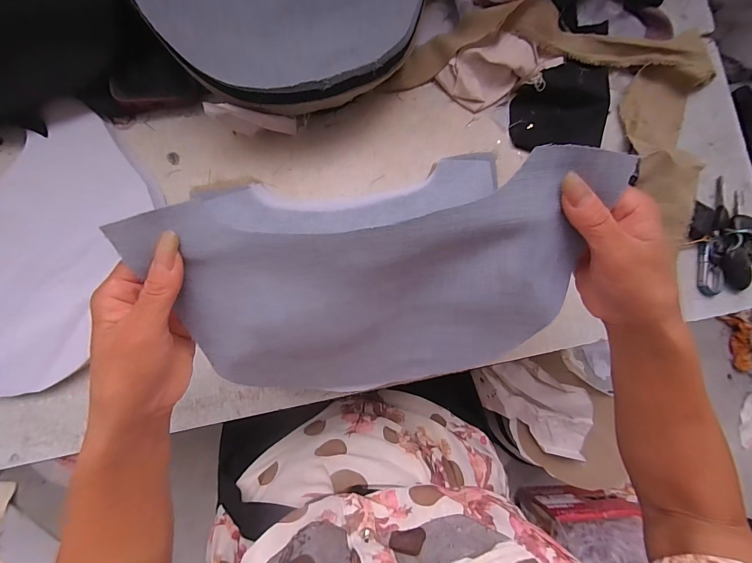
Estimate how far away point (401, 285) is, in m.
0.232
